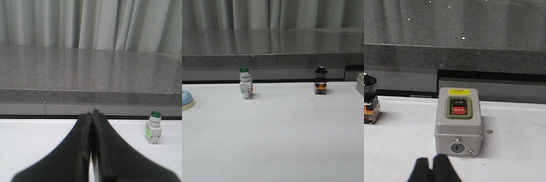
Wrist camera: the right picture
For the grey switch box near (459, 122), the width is 0.056 m.
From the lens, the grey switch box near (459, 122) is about 0.381 m away.
